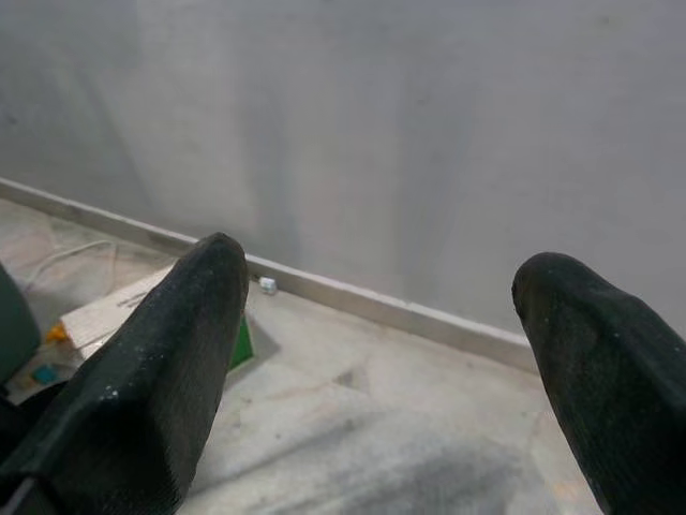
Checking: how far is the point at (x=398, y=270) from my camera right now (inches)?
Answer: That's 34.1 inches.
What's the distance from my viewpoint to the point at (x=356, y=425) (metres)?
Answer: 0.830 metres from the camera.
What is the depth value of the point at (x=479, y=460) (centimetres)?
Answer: 77.9 centimetres from the camera.
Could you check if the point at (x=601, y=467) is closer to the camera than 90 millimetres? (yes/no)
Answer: yes
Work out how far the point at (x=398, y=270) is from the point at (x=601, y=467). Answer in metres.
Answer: roughly 0.800 metres
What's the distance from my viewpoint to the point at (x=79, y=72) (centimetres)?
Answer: Approximately 84.8 centimetres.
